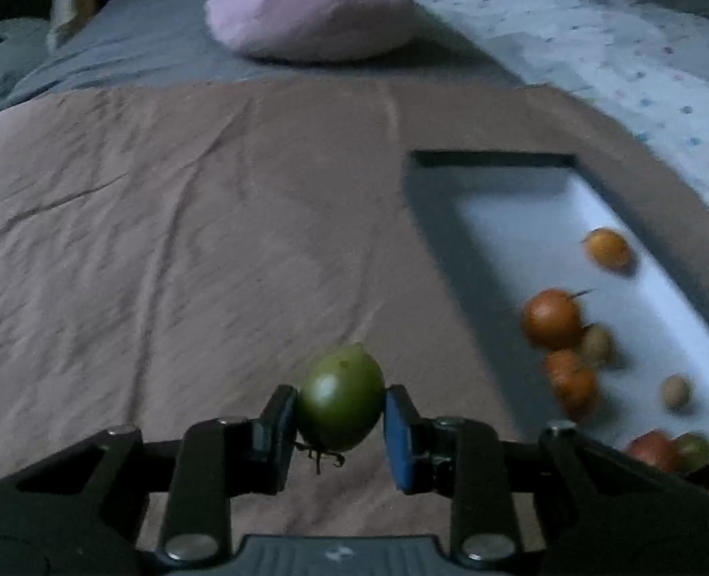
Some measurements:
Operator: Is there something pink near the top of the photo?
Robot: Yes, a pink rounded object.
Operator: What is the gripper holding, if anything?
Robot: The gripper is holding a green, round fruit or vegetable between its jaws.
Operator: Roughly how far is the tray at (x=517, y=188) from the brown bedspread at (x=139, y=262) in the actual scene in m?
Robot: About 0.321 metres
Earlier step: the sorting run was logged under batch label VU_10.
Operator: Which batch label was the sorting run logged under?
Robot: VU_10
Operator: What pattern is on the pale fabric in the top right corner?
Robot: Small bluish spots
